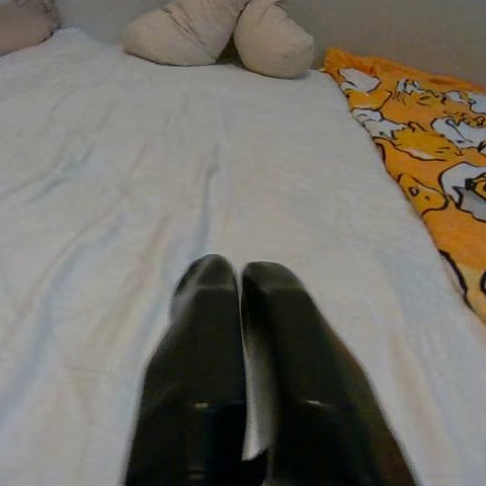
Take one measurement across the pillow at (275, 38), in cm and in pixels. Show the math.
True span ≈ 19.0 cm
Opposite edges: (235, 38), (313, 38)
Span in the image = 313 - 235 = 78 px
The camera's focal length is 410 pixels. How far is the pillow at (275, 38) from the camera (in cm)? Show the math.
Depth = focal length * true span / span in the image = 410 * 19.0 / 78 = 99.9 cm
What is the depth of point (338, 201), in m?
0.52
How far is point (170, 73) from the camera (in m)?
0.90
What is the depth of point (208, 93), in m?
0.82
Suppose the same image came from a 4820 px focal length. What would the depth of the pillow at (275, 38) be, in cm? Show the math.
Depth = focal length * true span / span in the image = 4820 * 19.0 / 78 = 1174.1 cm
